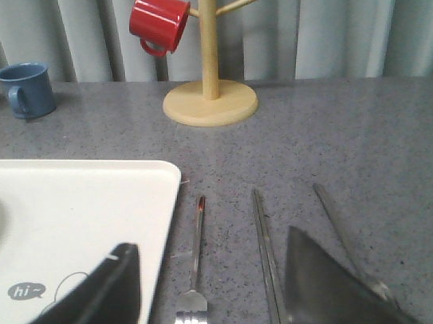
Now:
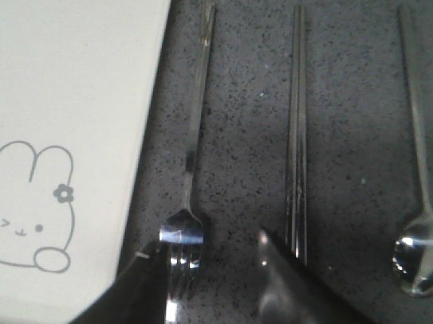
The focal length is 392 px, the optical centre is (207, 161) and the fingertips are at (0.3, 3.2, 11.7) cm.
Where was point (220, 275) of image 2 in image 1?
out of view
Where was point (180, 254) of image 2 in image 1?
[191, 320]
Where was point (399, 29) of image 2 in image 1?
[317, 194]
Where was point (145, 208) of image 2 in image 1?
[164, 303]
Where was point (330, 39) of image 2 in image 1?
[276, 203]
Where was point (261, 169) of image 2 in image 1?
[245, 271]
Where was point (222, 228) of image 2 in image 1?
[222, 309]
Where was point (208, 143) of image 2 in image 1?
[206, 260]
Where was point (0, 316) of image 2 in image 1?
out of view
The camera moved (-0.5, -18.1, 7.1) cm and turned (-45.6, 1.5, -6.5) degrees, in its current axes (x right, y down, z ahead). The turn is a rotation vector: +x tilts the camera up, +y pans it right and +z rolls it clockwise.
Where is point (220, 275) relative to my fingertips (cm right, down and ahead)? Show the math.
In image 1: out of view, so can't triangulate
Depth: about 22.9 cm
Right of the camera = (x - centre x) * depth / focal length = (220 - 207) * 22.9 / 392 = 0.8 cm
Down from the camera = (y - centre y) * depth / focal length = (275 - 161) * 22.9 / 392 = 6.7 cm
Offset = (right, down, depth) - fingertips = (0.8, 6.7, 22.9) - (0.3, 3.2, 11.7) = (0.5, 3.5, 11.2) cm
Between the fingers? no
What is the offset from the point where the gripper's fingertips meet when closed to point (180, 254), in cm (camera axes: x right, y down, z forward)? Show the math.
In image 1: (191, 320)
Lens distortion: small
Corrected for the turn = (191, 320) rotated by (45.6, -1.5, 6.5) degrees = (181, -13)
Shift in y = -13 - 254 = -267 px
Pixels from centre = -13 - 161 = -174 px
Depth = (focal length * move down - pixels from centre * move ahead) / shift = (392 * (-18.1) - (-174) * 7.1) / (-267) = (-7095.2 - (-1235.4)) / (-267) = -5859.8 / (-267) = 21.9 cm
Right of the camera = (x - centre x) * depth / focal length = (180 - 207) * 21.9 / 392 = -1.5 cm
Down from the camera = (y - centre y) * depth / focal length = (254 - 161) * 21.9 / 392 = 5.2 cm
Offset = (right, down, depth) - fingertips = (-1.5, 5.2, 21.9) - (0.3, 3.2, 11.7) = (-1.8, 2.0, 10.2) cm
Between the fingers? no
